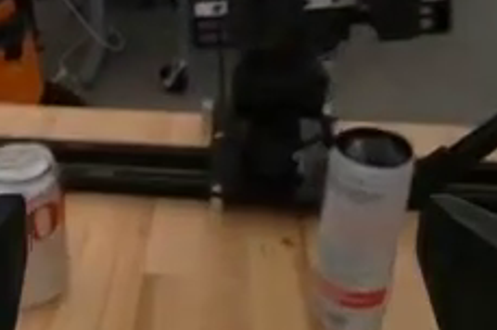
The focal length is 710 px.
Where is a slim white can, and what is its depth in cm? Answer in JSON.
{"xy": [18, 166], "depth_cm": 53.0}
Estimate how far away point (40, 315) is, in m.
0.560
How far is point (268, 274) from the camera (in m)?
0.609
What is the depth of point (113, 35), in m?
3.331
